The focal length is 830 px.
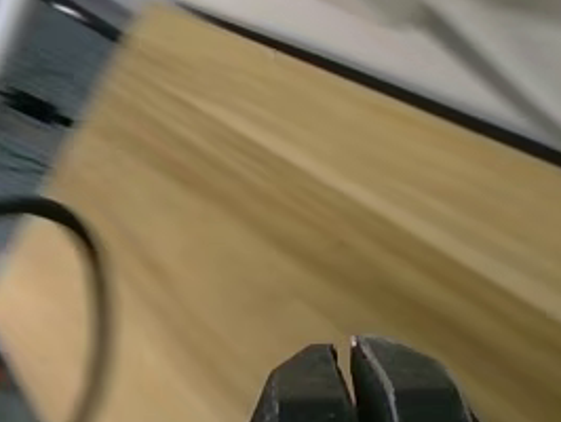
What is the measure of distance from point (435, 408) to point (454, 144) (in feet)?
1.019

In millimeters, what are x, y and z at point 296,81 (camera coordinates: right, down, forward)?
(9, -74, 482)

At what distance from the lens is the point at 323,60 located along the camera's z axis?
478 mm

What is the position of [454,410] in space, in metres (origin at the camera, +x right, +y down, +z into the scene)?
(0.016, 0.018, 0.075)

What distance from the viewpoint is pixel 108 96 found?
66.5cm

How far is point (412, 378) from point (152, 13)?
0.609m

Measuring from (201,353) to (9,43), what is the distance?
644mm

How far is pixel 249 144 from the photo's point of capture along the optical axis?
0.489m

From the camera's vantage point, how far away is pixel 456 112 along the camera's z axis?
390 mm

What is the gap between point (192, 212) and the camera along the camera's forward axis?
50.6cm

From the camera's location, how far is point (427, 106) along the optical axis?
1.326ft

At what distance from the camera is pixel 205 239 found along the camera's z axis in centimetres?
48.5

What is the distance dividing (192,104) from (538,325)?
31.3 cm

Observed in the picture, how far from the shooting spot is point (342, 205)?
1.348 feet

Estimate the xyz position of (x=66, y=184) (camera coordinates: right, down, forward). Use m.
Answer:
(-0.171, -0.020, 0.661)

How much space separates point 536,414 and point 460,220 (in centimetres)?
9.3

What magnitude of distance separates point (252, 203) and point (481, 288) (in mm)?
169

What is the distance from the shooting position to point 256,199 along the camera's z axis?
464 mm
